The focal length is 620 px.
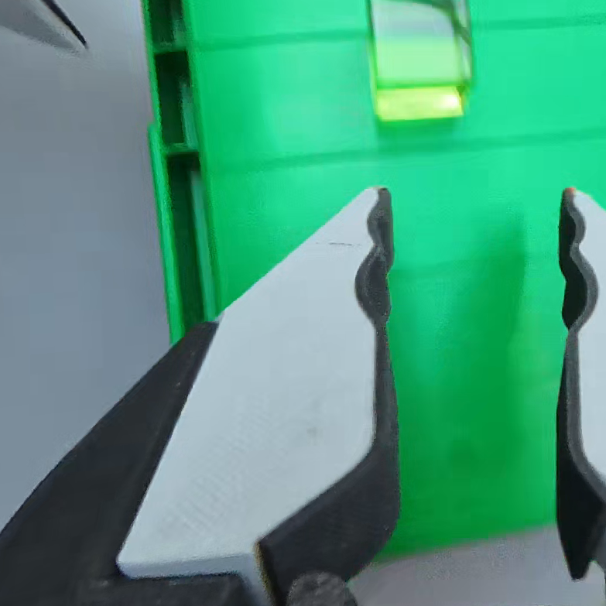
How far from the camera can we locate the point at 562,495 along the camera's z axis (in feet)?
0.24

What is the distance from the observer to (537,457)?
0.17 meters

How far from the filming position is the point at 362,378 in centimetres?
8.6

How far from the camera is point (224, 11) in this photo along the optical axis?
0.18 m

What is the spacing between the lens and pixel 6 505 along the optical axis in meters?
0.29

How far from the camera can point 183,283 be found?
20.4 cm

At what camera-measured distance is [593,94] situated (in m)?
0.16

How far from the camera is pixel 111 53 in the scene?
28.7 cm
